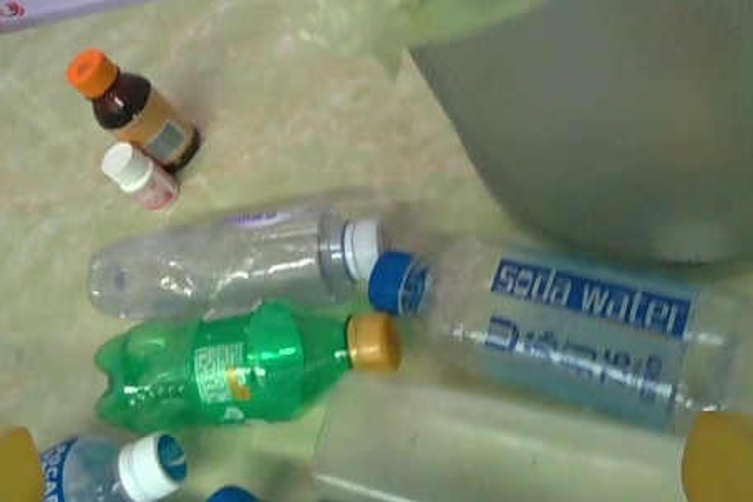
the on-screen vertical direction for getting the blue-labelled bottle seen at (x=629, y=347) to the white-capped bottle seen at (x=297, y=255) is up
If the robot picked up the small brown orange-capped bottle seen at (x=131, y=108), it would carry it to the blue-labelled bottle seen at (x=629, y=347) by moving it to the right in the frame.
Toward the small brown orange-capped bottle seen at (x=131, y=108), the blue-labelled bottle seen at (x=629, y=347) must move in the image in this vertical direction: up.
